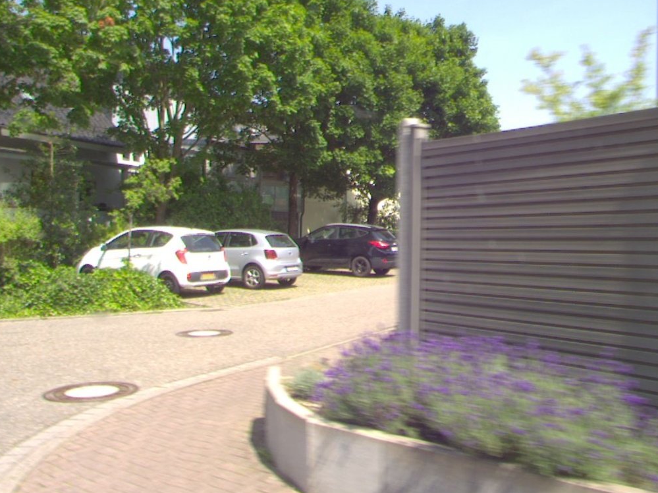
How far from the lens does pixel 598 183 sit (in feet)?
10.6

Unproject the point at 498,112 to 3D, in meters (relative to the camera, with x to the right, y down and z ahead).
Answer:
(8.14, -6.24, 30.15)

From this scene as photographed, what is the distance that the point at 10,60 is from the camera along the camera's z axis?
44.9ft

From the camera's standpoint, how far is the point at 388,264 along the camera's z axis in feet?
69.7

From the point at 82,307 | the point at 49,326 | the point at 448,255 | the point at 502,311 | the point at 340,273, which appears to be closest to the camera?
the point at 502,311

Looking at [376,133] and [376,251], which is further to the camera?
[376,133]

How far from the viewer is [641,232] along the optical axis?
3.03 m

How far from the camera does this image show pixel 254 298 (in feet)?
49.0

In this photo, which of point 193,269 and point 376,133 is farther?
point 376,133

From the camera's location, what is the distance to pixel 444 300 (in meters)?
4.16

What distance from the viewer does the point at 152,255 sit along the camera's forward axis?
48.8ft

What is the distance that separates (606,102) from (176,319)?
28.5 ft

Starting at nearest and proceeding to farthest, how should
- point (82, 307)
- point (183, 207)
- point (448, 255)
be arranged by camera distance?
1. point (448, 255)
2. point (82, 307)
3. point (183, 207)

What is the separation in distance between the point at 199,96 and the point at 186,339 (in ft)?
33.4

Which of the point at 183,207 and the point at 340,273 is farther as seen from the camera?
the point at 340,273

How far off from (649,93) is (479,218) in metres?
1.40

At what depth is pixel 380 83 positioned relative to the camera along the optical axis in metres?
22.5

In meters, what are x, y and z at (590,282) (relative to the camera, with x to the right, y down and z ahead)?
(1.39, 0.19, 3.29)

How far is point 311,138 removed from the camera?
72.9 feet

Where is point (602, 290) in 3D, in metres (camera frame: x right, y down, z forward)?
(1.41, 0.22, 3.18)

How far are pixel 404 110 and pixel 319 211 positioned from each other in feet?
42.5

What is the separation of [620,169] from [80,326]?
905 centimetres

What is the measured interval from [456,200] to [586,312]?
1.17 metres
